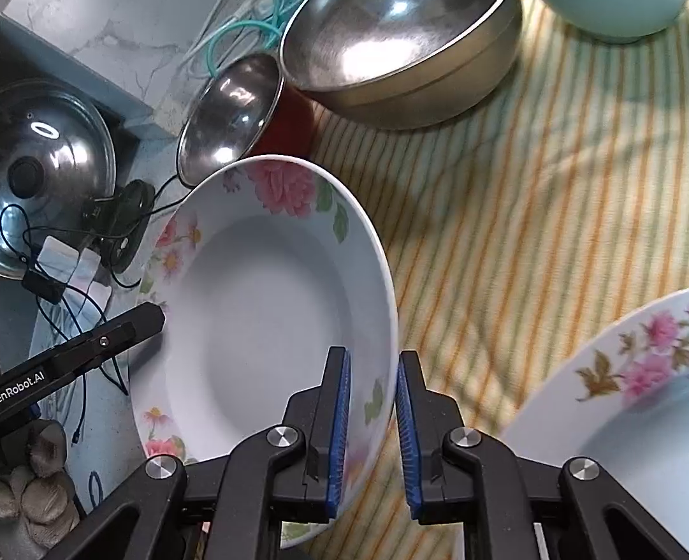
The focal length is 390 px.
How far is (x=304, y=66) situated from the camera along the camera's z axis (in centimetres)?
21.3

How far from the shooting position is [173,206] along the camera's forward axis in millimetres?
428

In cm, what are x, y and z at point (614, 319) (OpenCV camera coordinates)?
(11.6, 1.8, 14.3)

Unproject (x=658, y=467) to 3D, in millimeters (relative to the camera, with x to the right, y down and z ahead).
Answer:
(126, 79, 110)

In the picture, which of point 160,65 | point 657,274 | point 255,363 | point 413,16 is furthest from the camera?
point 160,65

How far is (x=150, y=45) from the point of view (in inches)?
16.57

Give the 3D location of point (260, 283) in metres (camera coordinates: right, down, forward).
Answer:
(-0.042, 0.002, 0.194)

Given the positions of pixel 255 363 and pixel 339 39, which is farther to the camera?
pixel 339 39

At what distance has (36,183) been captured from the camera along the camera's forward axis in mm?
439

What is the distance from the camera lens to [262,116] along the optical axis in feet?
0.916

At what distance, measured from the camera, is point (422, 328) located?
192 mm

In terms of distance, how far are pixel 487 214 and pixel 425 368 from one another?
0.270 ft

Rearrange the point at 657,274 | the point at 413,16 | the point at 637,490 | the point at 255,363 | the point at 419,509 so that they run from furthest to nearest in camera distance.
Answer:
1. the point at 413,16
2. the point at 255,363
3. the point at 657,274
4. the point at 637,490
5. the point at 419,509

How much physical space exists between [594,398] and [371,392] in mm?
83

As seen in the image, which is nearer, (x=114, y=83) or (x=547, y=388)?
(x=547, y=388)

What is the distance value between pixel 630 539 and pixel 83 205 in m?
0.671

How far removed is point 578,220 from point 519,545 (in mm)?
156

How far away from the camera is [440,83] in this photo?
158 millimetres

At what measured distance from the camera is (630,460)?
117mm

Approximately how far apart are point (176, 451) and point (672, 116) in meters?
0.316

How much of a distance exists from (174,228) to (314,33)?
0.498 ft

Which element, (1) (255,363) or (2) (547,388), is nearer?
(2) (547,388)

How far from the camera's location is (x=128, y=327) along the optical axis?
19.2 cm
